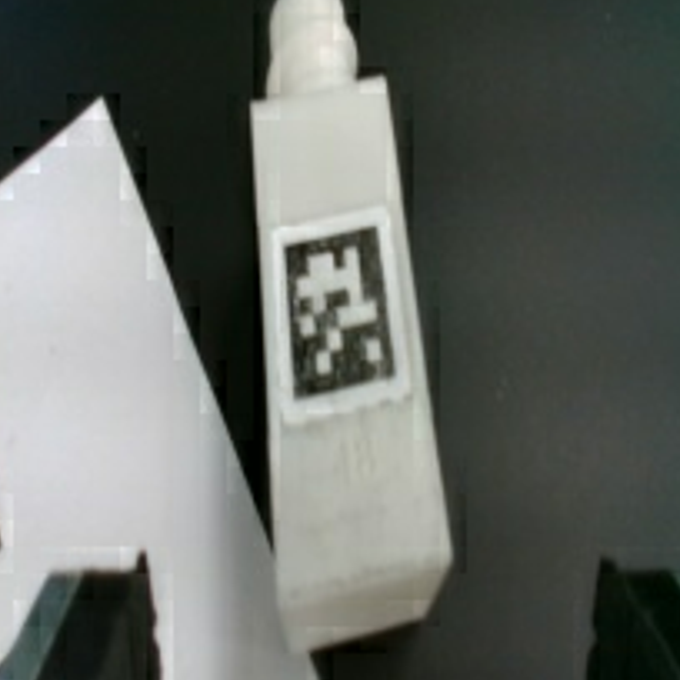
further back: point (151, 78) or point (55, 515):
Point (151, 78).
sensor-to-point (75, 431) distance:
130 mm.
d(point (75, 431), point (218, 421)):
35 mm.
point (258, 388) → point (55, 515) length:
50 mm.
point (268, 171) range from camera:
115 mm.
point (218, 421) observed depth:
130 mm.
